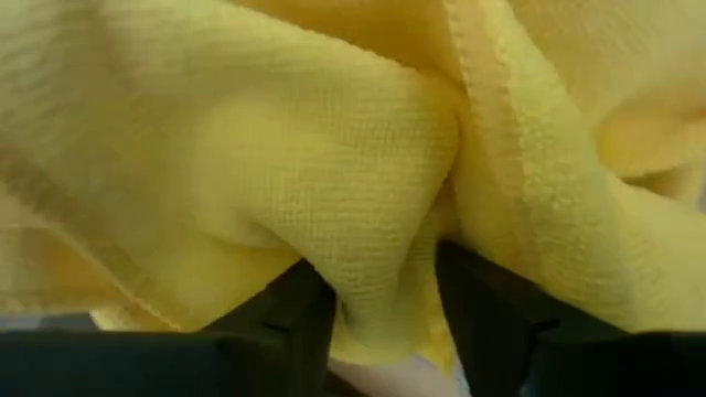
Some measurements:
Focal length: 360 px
Q1. What is the distance between the camera and point (382, 105)?
1. 357 millimetres
2. 164 millimetres
3. 76 millimetres
4. 774 millimetres
A1. 3.

Q2. What is the distance between the camera and point (46, 140)?
1. 170 millimetres
2. 80 millimetres
A2. 2.

Q3. What is the distance between the camera and point (287, 364)?
1. 28 millimetres
2. 55 millimetres
A3. 2.

Q4. What is the distance between the camera and point (510, 341)?
1. 275 millimetres
2. 65 millimetres
3. 564 millimetres
4. 134 millimetres
A4. 2.

Q5. What is the distance between the camera and point (623, 64)?
1. 97 millimetres
2. 186 millimetres
A5. 1.

Q6. What is the distance between the camera and point (380, 61)?
1. 130 millimetres
2. 219 millimetres
3. 77 millimetres
A6. 3.

Q7. What is the true 3D distance from point (623, 64) to point (670, 84)?
1. 10 millimetres
2. 20 millimetres
A7. 2.

